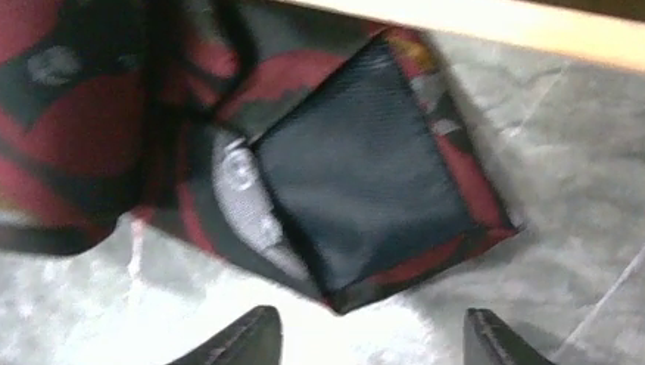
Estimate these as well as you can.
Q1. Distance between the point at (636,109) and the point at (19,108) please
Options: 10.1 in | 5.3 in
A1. 5.3 in

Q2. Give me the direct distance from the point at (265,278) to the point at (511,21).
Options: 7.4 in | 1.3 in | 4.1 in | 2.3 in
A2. 4.1 in

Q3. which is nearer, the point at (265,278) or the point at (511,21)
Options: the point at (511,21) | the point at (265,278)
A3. the point at (511,21)

